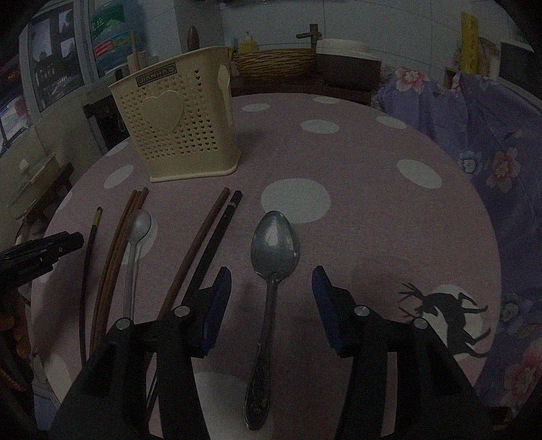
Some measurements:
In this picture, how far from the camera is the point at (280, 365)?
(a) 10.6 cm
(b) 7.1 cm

(a)

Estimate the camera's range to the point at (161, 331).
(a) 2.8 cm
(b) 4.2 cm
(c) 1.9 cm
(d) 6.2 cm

(d)

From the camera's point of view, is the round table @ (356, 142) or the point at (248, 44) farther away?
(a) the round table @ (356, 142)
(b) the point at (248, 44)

(b)

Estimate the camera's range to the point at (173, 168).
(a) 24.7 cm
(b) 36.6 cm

(a)

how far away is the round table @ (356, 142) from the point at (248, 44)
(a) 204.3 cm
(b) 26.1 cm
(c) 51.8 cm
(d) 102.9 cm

(d)

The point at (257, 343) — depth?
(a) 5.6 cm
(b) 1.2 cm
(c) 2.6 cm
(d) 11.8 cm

(d)

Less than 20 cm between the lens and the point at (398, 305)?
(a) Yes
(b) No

(a)

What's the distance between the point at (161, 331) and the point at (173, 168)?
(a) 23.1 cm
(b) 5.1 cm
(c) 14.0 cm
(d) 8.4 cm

(a)

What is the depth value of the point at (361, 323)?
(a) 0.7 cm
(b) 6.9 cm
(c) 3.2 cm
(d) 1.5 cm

(b)

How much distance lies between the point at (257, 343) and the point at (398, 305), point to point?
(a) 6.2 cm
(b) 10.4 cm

(b)

